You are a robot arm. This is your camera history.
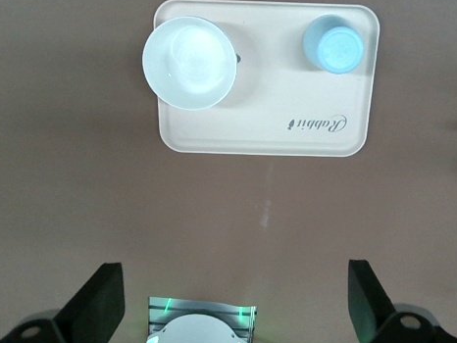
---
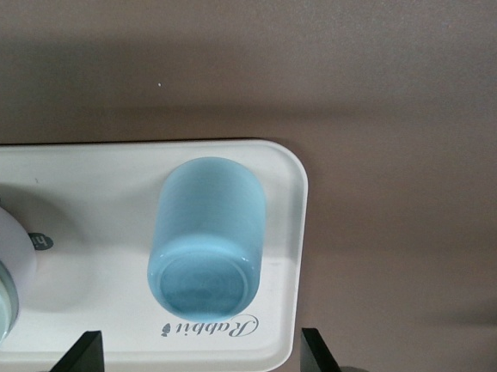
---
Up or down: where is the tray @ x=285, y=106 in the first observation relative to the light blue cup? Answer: Down
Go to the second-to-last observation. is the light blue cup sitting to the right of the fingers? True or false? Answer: True
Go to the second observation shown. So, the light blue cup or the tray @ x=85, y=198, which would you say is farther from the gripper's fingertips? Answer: The tray
